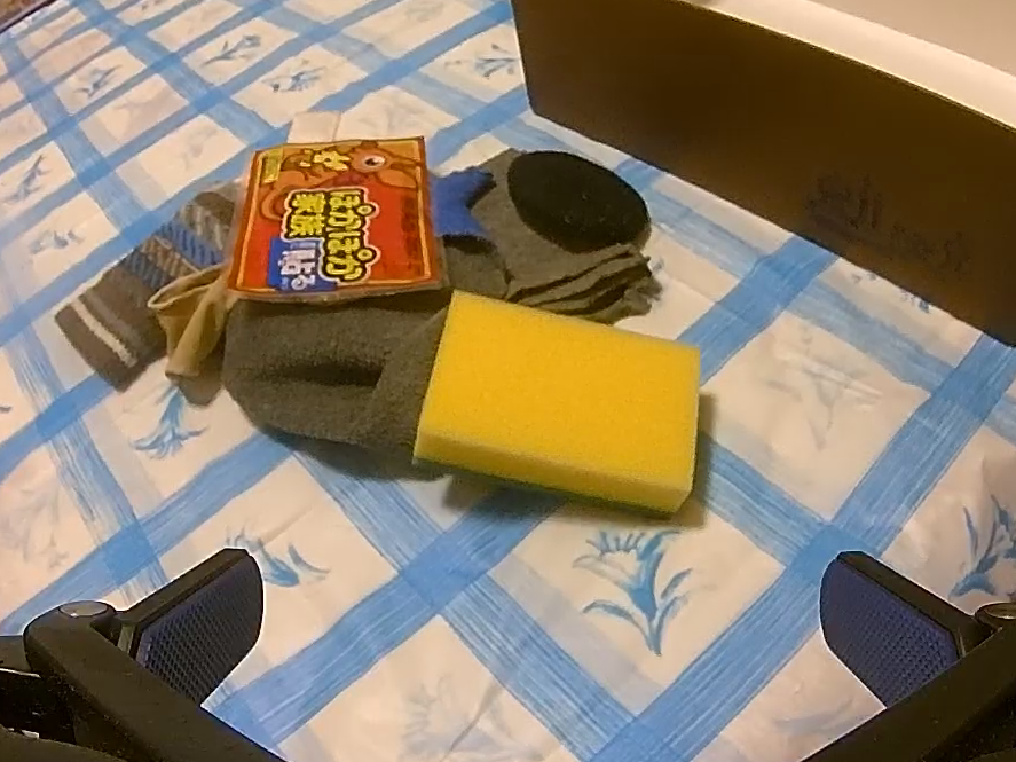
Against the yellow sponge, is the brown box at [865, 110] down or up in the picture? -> Up
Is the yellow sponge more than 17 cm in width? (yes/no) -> No
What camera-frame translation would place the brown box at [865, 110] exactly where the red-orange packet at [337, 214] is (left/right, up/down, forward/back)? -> 25.5 cm to the left, 3.7 cm down, 8.3 cm forward
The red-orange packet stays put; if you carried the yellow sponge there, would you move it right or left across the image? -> Left
